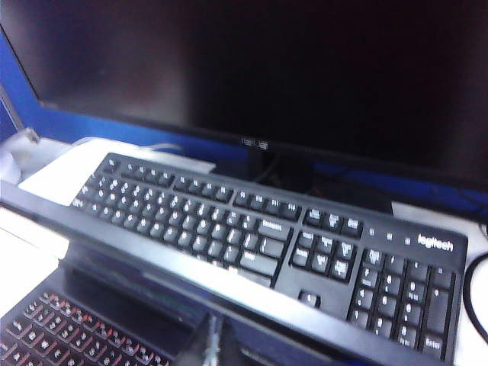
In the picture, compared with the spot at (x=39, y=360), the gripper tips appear higher.
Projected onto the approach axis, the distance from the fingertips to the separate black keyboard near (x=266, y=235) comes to 8.5 inches.
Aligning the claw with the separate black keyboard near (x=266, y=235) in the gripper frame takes 0.9 inches to the right and 6.1 inches down.
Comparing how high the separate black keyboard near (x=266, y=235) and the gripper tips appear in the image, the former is higher.
